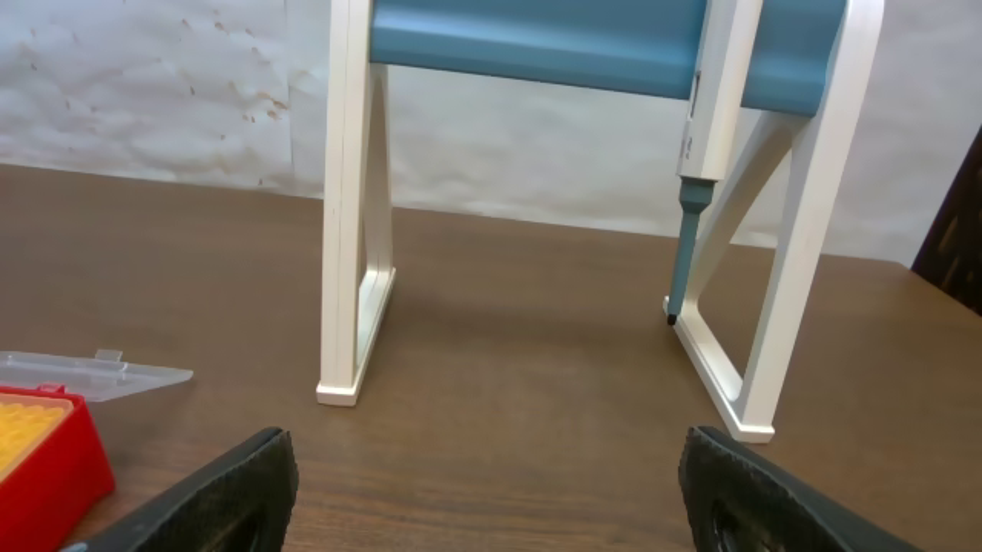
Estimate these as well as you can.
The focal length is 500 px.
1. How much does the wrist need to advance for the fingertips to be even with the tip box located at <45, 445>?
3.3 inches
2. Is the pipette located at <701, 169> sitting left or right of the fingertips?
right
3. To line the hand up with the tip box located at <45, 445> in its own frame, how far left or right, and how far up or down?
left 7.9 inches, down 3.8 inches
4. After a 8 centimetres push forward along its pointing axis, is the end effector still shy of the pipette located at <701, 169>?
yes
